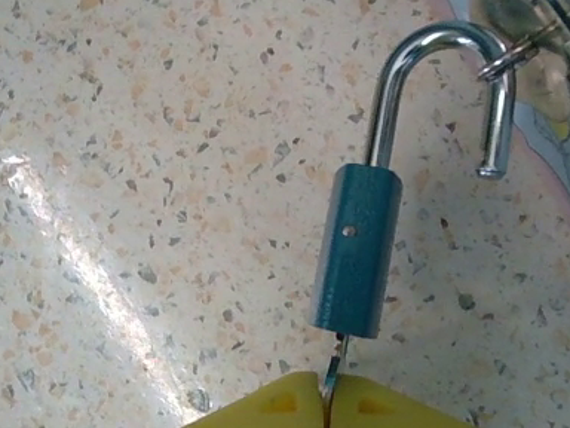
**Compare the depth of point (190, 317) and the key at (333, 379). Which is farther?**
Looks like point (190, 317).

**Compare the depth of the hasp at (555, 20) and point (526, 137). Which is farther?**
Looks like point (526, 137).

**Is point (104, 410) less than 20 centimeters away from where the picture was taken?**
yes

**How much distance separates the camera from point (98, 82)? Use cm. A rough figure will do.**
Looks like 14 centimeters.

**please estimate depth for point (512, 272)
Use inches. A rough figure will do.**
Maybe 5 inches.

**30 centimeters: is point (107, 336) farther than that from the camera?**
no

